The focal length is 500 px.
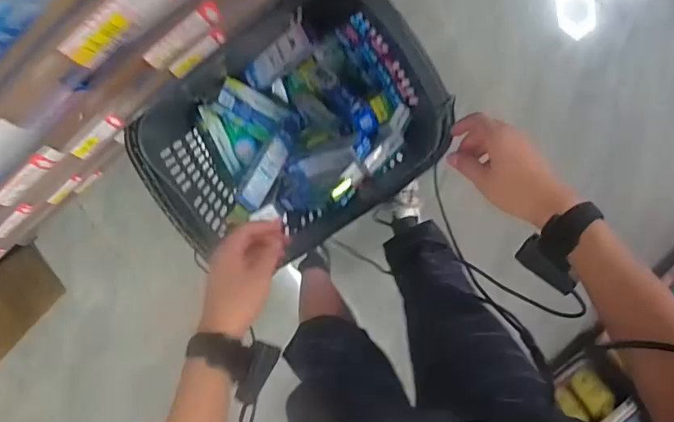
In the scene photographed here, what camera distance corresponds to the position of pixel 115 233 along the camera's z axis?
129.9 cm

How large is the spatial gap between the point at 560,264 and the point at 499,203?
0.088m

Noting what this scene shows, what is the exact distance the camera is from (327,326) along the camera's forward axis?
93.0 centimetres

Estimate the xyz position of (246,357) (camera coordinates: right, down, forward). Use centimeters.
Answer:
(-8.8, 14.8, 47.9)

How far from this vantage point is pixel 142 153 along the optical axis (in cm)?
78.7

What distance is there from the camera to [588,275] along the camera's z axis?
40.4cm

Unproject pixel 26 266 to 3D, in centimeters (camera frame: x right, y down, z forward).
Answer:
(-79.5, 15.6, 109.9)

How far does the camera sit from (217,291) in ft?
1.598

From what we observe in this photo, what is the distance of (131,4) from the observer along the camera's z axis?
28.2 centimetres

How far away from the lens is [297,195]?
3.342 feet

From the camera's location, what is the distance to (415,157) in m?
0.916

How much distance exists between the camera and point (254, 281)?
49.0 centimetres

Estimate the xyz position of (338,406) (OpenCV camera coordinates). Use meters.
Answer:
(0.009, 0.258, 0.623)
